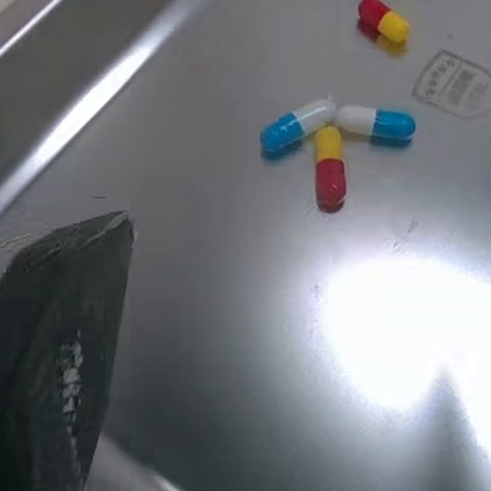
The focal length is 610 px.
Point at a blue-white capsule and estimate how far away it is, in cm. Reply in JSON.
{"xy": [301, 123], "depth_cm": 16.3}
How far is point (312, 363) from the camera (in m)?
0.135
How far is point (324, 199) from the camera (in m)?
0.154
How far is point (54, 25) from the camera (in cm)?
16.7
